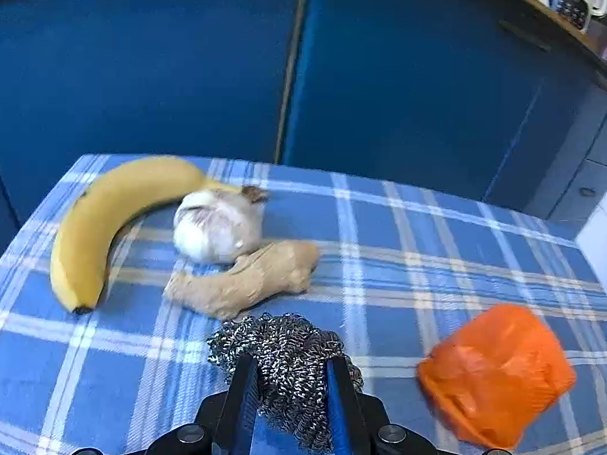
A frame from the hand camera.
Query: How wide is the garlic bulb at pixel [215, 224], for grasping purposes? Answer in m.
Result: About 0.05 m.
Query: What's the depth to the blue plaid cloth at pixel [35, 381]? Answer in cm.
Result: About 14 cm.
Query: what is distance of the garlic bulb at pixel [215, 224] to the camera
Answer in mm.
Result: About 197 mm.
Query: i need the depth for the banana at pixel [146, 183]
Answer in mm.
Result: About 221 mm.
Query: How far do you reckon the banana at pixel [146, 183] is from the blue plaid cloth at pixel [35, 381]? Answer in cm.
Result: About 15 cm.
